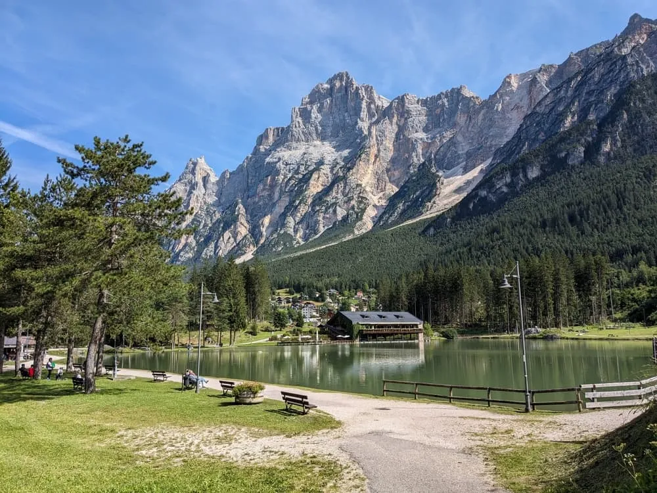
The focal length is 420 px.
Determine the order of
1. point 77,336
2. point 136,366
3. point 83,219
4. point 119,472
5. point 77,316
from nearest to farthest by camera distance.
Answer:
1. point 119,472
2. point 83,219
3. point 77,316
4. point 77,336
5. point 136,366

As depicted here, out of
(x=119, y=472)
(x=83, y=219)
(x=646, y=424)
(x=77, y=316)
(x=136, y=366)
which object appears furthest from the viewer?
(x=136, y=366)

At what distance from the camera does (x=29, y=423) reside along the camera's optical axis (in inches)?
679

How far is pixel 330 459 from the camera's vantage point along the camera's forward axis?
12.7m

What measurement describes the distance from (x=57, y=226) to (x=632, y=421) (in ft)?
92.4

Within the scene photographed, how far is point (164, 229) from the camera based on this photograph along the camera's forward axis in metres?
27.4

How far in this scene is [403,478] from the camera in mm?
10773

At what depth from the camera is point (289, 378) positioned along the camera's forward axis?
42.4 meters

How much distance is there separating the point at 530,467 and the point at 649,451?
204 inches

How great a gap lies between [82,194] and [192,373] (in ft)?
49.5

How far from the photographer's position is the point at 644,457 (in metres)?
7.77

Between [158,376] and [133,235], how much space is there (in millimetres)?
17385

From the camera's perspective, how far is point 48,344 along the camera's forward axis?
3831cm

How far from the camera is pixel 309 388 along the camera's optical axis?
33781mm

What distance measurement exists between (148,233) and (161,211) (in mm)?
2251

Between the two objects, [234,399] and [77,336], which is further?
[77,336]

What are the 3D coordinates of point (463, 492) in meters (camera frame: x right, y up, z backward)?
(3.14, -5.71, -9.79)

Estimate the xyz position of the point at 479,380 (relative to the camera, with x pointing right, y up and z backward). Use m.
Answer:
(13.50, -11.97, -37.69)

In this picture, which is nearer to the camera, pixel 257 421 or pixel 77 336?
pixel 257 421

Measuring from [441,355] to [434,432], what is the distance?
51144 mm

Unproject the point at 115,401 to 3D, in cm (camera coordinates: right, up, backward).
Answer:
(-1199, -874, -2367)

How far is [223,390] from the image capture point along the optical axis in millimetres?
28344

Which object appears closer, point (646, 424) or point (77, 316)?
point (646, 424)
